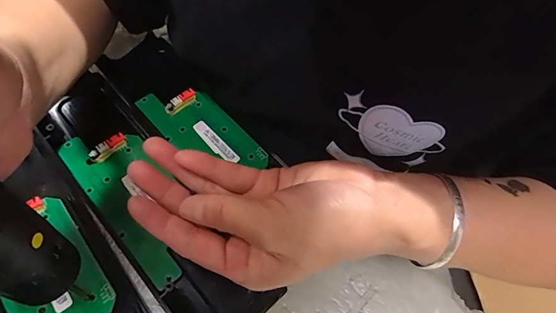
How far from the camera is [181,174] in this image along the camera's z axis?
0.200m

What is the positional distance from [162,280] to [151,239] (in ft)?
0.100

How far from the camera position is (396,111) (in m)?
0.185

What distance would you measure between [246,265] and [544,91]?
217 mm

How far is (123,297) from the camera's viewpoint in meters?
0.232

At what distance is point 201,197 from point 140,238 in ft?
0.275

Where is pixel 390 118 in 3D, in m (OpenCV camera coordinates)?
(0.059, -0.020, 0.189)

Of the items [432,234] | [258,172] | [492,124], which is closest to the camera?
[432,234]

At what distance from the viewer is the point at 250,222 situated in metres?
0.174

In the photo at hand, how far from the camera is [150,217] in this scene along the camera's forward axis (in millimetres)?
192

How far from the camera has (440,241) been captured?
0.189 metres

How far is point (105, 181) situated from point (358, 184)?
185 mm

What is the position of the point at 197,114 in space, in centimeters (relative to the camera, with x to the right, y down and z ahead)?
(-6.8, -3.5, 30.0)

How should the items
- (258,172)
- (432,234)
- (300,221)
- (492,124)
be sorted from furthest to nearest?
(492,124) → (258,172) → (432,234) → (300,221)

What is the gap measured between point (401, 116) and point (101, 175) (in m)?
0.214

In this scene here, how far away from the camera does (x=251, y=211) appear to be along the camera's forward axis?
0.178m

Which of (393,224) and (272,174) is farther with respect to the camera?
(272,174)

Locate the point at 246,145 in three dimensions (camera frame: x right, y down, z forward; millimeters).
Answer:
(-25, -9, 290)

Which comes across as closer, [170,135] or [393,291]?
[393,291]

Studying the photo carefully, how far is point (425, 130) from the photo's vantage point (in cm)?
19.3

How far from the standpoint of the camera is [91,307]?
8.66 inches

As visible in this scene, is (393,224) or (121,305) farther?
(121,305)

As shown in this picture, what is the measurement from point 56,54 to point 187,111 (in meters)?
0.115
